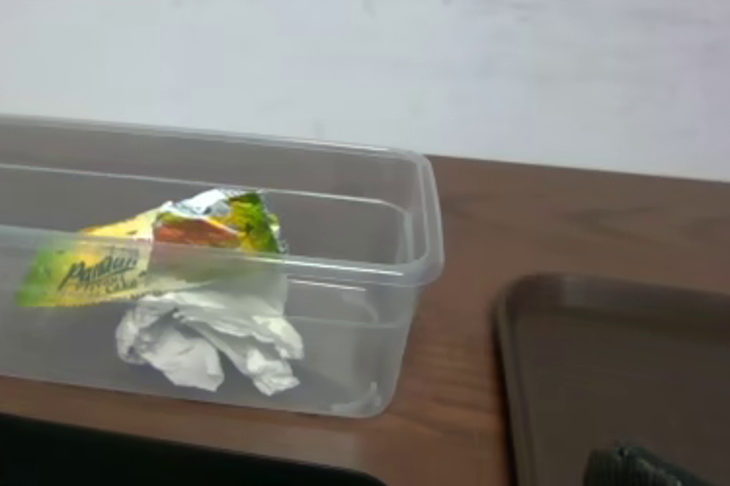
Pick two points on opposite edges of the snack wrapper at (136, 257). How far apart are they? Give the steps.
True size ≈ 12.9 cm
Opposite edges: (19, 292), (276, 217)
Apparent size = √((276 - 19)² + (292 - 217)²) = 268 px
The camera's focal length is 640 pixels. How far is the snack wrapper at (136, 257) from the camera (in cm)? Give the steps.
Distance = focal length · true size / apparent size = 640 · 12.9 / 268 = 30.8 cm
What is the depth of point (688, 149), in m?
0.58
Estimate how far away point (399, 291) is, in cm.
27.5
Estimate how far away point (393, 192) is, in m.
0.37
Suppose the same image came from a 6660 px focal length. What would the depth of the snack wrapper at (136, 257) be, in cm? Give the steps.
Distance = focal length · true size / apparent size = 6660 · 12.9 / 268 = 320.6 cm
